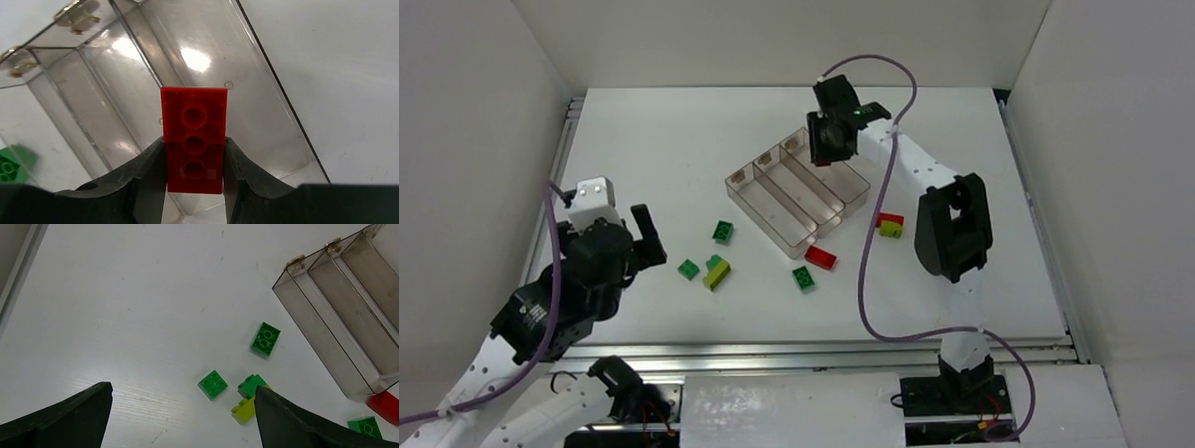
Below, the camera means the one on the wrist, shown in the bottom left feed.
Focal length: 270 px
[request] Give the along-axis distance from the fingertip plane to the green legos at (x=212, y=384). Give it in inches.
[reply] 5.4
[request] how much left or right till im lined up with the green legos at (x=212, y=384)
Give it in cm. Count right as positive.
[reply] +3.4
